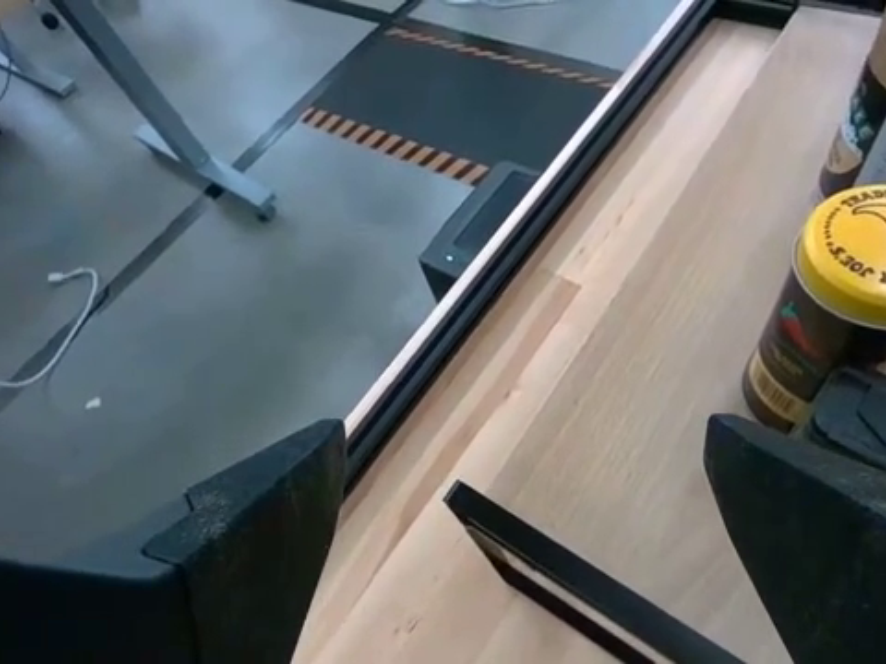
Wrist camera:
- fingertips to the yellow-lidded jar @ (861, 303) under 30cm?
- yes
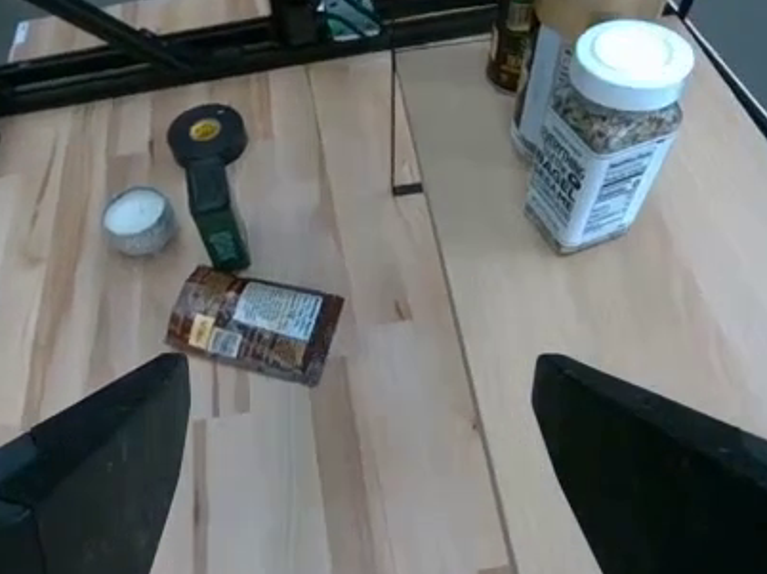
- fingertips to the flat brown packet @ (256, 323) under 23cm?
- no
